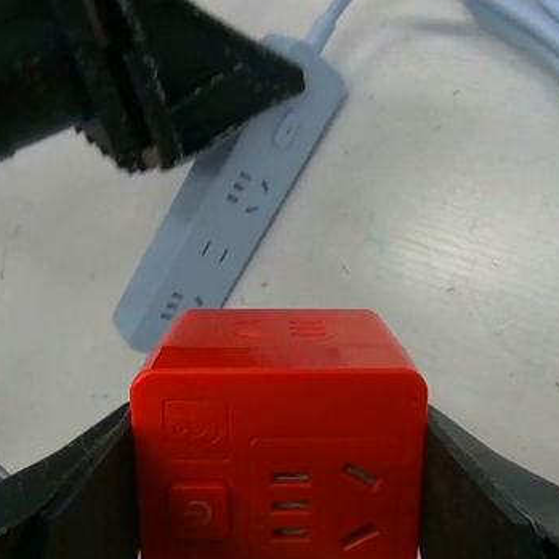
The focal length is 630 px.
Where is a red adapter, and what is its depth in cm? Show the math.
Position in the image: (279, 422)
Endpoints: (138, 467), (422, 467)
Size in the image = 422 − 138 = 284 px
Physical size ≈ 5.6 cm
Distance from the camera = focal length × physical size ÷ size in the image = 630 × 5.6 ÷ 284 = 12.4 cm
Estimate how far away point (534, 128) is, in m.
0.28
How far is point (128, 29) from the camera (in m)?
0.23
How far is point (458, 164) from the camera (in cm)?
29.1
